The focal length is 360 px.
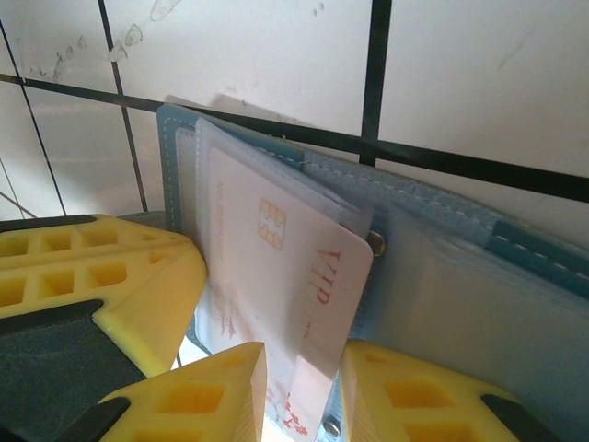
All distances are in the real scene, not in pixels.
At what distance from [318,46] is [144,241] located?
0.259 feet

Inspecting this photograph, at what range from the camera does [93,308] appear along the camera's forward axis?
89 mm

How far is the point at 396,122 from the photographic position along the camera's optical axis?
71 millimetres

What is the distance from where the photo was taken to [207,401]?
0.071 metres

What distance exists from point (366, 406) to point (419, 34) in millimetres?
64

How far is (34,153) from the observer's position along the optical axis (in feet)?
0.704

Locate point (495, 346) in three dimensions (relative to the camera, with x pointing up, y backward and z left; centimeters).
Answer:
(-2.3, -6.8, -3.8)

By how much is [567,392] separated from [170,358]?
0.098m

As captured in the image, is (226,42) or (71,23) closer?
(226,42)

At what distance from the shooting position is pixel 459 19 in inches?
2.29

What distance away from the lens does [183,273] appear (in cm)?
11.2

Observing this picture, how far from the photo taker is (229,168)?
95 mm

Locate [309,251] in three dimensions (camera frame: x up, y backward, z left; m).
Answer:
(-0.006, -0.085, -0.004)

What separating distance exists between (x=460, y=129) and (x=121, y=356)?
0.317ft

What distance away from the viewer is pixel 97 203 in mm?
183

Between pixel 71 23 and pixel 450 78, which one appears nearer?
pixel 450 78

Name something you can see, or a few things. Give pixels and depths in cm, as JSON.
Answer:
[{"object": "pale credit card", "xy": [277, 267], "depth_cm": 9.7}]

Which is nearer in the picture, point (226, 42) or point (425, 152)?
point (425, 152)
